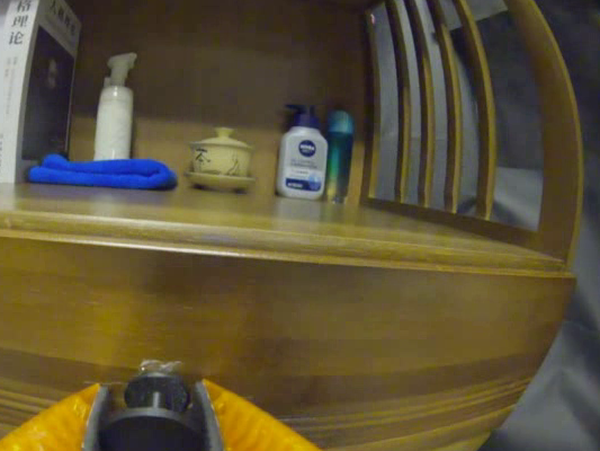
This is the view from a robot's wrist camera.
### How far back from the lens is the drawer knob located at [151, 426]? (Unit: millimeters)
89mm.

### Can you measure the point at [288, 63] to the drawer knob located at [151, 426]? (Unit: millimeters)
519mm.

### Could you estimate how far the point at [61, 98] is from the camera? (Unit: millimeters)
348mm.

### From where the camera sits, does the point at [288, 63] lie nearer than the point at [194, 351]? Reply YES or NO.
NO.

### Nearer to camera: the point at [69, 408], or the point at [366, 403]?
The point at [69, 408].

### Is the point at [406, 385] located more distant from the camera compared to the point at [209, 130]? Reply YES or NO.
NO.

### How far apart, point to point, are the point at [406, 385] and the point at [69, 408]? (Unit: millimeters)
156mm.

